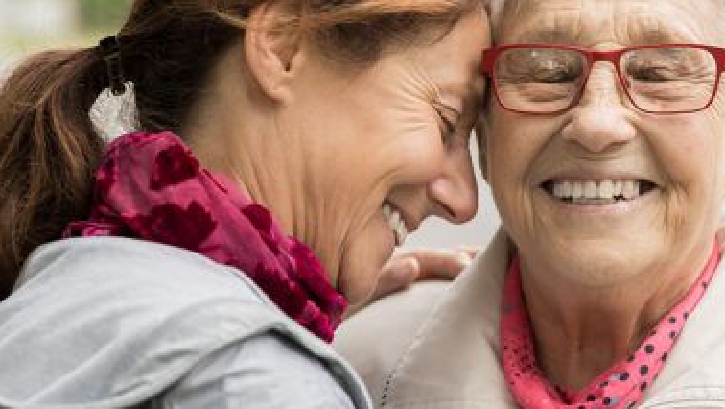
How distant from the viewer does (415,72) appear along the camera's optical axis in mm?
2319

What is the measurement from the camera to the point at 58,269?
6.41ft

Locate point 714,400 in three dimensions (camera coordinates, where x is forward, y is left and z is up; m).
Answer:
(2.35, -0.49, -0.27)

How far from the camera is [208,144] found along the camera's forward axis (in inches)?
89.0

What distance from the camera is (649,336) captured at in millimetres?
2529

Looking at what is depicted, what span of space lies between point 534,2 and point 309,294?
0.61 meters

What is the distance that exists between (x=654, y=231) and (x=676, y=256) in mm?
56

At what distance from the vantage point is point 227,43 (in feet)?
7.33

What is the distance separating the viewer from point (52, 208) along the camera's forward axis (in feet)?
7.16

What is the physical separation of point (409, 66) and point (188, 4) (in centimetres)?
31

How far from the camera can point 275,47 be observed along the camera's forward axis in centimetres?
219

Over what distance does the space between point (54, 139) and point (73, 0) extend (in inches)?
1747

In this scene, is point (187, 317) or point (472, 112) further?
point (472, 112)

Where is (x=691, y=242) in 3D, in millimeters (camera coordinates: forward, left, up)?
(2516, -487, -57)

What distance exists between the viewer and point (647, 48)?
2.42 m

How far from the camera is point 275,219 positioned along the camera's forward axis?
2.16 m

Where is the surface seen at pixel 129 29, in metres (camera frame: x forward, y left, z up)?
(2.33, 0.31, 0.23)

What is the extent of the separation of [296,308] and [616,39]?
665 mm

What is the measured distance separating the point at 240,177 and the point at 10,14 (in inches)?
2049

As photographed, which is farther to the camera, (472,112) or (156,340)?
(472,112)
